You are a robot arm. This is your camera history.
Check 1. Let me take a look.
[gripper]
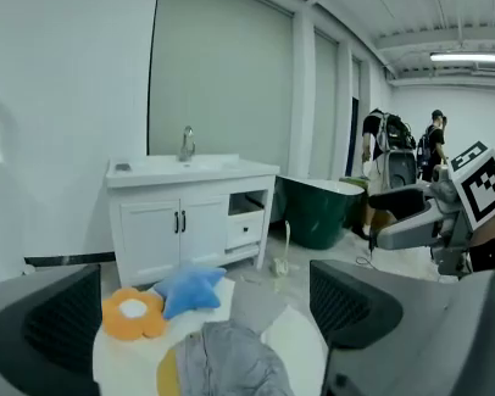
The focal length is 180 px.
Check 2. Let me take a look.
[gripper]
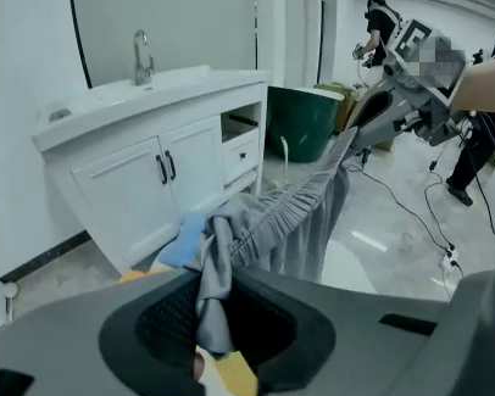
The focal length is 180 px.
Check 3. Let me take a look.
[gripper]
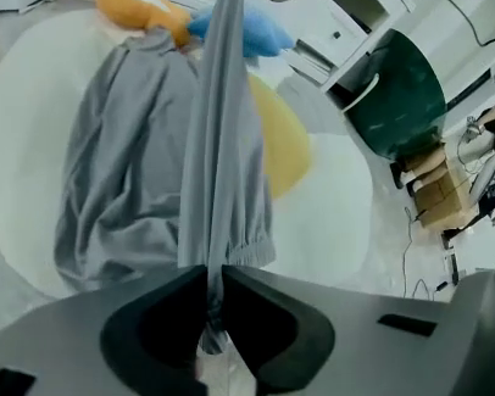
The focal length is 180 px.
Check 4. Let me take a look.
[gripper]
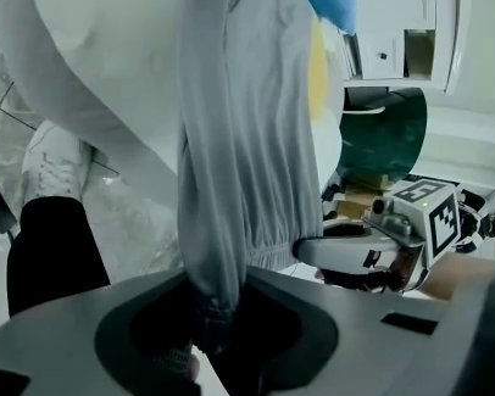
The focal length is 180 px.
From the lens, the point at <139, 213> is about 35.2 centimetres away.
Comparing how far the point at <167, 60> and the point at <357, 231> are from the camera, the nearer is the point at <167, 60>.
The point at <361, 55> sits 70.3 centimetres from the camera.
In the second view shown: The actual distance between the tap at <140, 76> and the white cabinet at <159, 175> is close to 54.7 centimetres.
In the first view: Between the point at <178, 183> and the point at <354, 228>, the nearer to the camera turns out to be the point at <178, 183>.
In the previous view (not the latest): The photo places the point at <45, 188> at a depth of 12.4 centimetres.
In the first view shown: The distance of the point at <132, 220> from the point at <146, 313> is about 42.0 centimetres.
